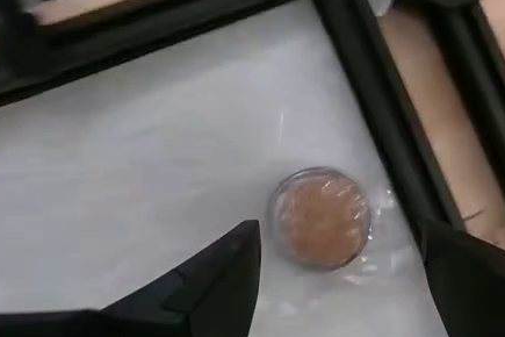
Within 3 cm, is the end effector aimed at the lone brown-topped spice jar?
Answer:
Yes
